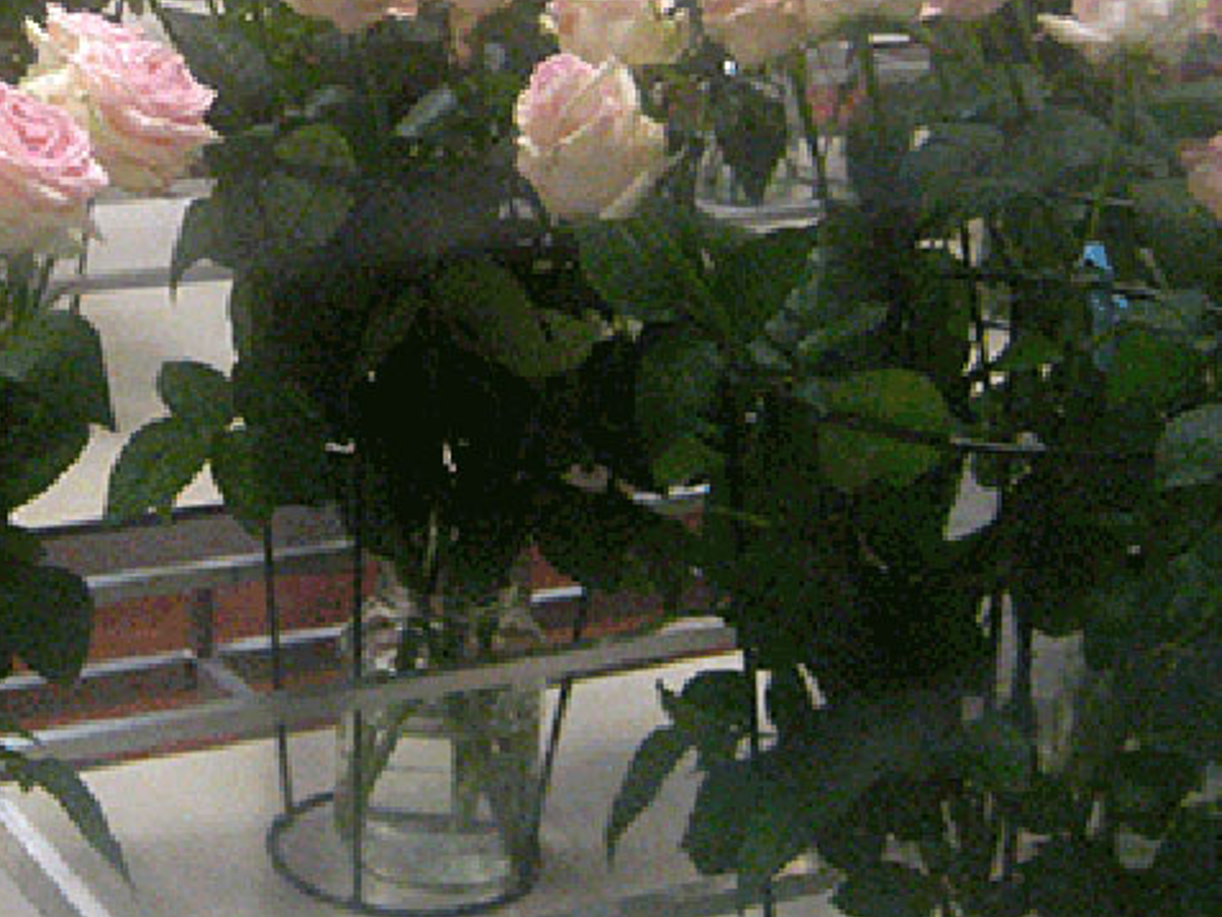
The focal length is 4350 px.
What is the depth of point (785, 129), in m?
2.30
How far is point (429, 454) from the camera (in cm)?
217.7
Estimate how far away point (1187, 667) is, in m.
2.00
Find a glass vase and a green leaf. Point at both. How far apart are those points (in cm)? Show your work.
Glass vase: pixel (441, 756), depth: about 221.0 cm
Green leaf: pixel (879, 429), depth: about 201.0 cm
Offset across the image: about 26.8 cm
Depth offset = 221.0 - 201.0 = 20.0 cm
Straight-line distance = sqrt(offset across the image^2 + depth offset^2) = sqrt(26.8^2 + 20.0^2) = 33.4 cm
